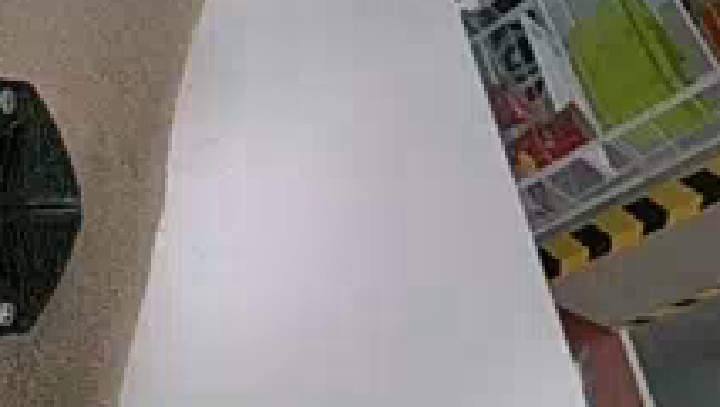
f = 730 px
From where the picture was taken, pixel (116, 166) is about 0.33 meters away.
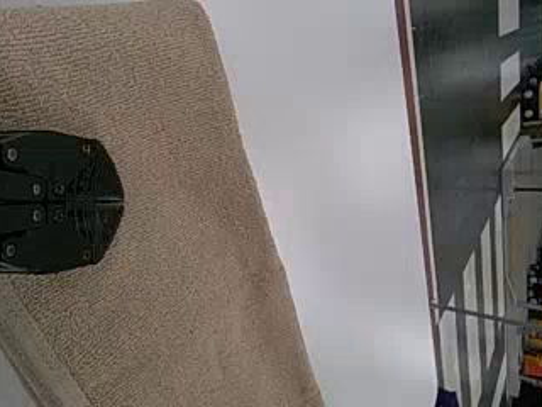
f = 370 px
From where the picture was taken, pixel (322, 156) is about 0.39 meters away.
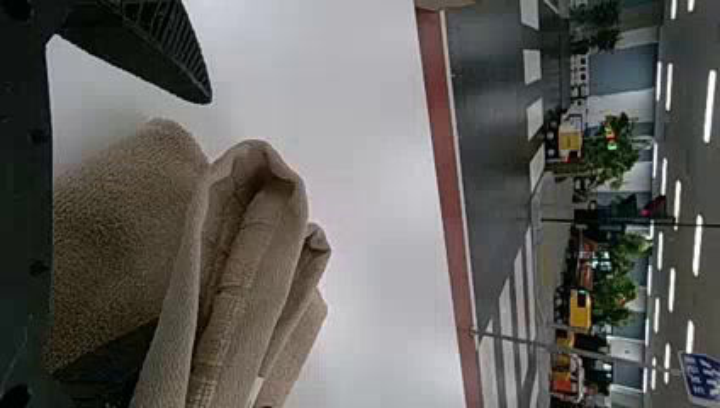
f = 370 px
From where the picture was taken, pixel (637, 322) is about 10.43 meters away.
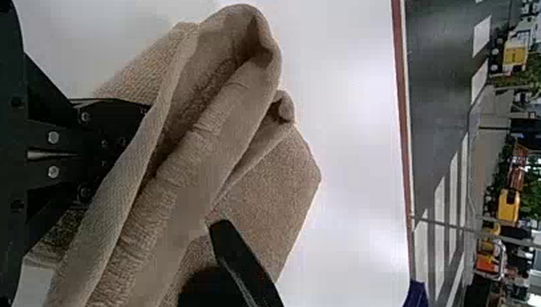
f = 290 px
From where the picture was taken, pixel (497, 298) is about 7.66 meters away.
